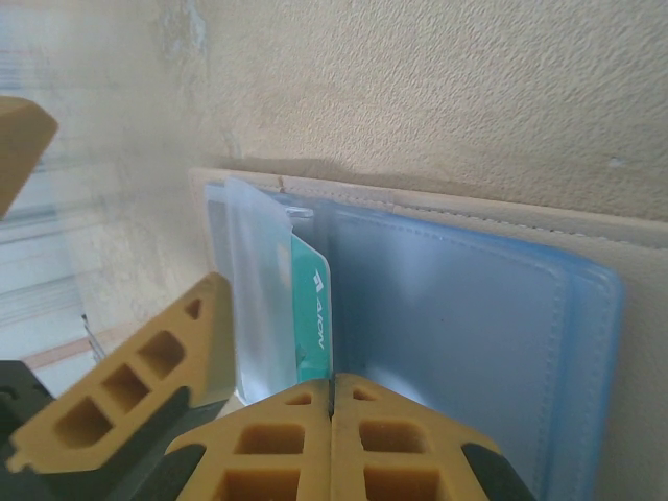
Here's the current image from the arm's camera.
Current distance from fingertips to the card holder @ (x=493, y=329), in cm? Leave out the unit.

3.8

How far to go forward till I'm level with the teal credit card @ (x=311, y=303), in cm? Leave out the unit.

1.6

